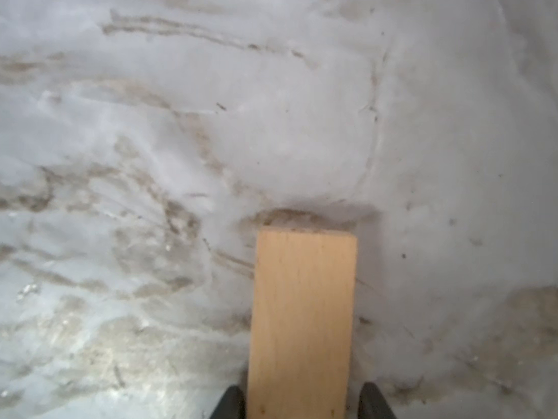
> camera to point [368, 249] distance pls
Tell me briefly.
Point [368, 249] appears at a camera distance of 97 mm.
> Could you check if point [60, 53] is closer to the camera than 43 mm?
No.
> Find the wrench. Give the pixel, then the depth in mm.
The camera can't see the wrench from here.
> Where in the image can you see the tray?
I can't see the tray here.
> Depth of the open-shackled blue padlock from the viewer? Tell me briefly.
I can't answer that: there isn't an open-shackled blue padlock in the photo.
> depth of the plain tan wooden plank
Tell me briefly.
Looking through the camera, the plain tan wooden plank is about 82 mm away.
